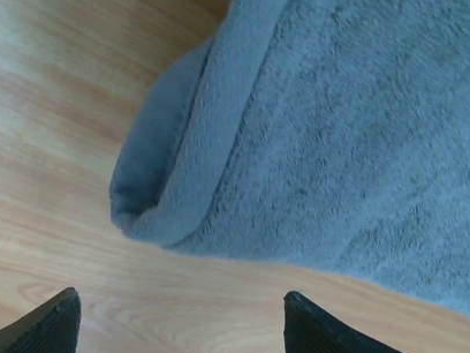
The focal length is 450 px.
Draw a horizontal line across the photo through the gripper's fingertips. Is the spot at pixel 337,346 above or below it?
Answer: below
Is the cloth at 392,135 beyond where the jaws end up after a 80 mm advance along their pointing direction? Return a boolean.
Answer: false
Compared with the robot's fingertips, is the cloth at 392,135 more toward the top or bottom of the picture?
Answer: top
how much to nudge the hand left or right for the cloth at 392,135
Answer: 71 mm to the right
